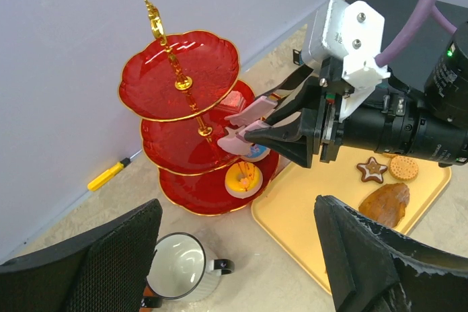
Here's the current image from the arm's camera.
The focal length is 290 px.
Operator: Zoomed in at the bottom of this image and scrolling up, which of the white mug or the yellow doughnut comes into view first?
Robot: The white mug.
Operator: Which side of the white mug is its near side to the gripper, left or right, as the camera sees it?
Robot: Right.
